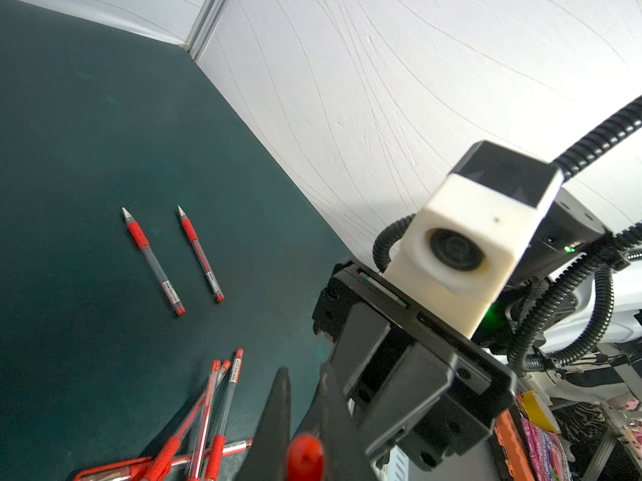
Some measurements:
point (313, 115) depth value:
65 cm.
measured depth of point (512, 143):
55 cm.
closest between point (273, 95) and point (127, 286):
Point (127, 286).
est. distance point (401, 136) to point (505, 447):
65 cm.
point (401, 136) depth value:
61 cm.
point (505, 447) depth from viewpoint:
60 cm.
measured depth of point (480, 132):
56 cm.
